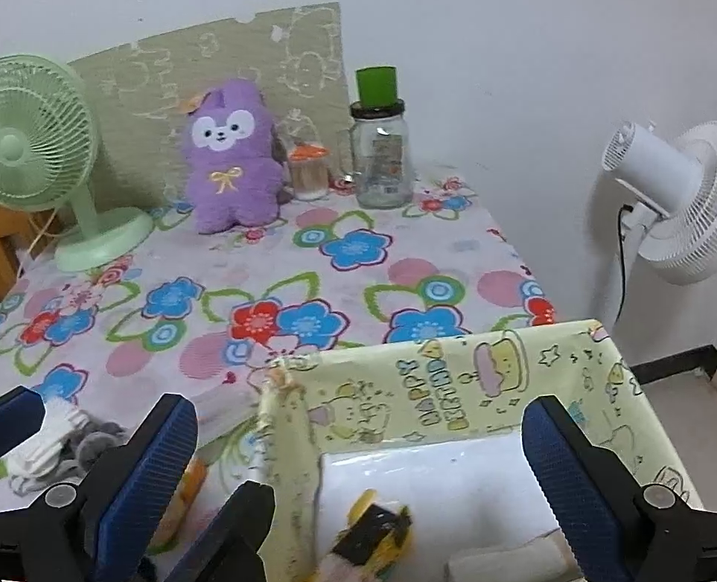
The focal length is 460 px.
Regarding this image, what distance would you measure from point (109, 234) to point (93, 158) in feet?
0.459

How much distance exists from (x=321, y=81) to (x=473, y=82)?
0.239 meters

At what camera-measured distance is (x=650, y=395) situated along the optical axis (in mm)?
1129

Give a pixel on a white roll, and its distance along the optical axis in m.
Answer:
(508,568), 0.193 m

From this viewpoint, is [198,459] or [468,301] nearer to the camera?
[198,459]

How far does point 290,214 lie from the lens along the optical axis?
0.627 metres

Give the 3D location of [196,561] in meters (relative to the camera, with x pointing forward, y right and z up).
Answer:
(0.078, -0.033, -0.055)

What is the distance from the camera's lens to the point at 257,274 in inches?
20.03

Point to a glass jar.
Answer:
[381,162]

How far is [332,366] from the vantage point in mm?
248

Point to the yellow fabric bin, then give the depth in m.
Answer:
(441, 400), 0.264 m

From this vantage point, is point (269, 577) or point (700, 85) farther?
point (700, 85)

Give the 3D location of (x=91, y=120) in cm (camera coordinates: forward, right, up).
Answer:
(46.1, -32.4, 20.4)

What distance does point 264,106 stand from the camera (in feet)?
2.015

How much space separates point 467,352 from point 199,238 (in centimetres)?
46.1

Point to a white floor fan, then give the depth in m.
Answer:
(690, 199), 0.564 m

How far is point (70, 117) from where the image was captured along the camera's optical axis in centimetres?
43.5

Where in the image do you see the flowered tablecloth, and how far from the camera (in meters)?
(287, 281), 0.489 meters

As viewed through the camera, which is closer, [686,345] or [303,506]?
[303,506]

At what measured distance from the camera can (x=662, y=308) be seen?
38.16 inches

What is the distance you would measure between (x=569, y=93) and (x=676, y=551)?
783 mm

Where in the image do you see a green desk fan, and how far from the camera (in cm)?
(26, 147), 42.4 cm

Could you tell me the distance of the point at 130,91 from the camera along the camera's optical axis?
0.610m
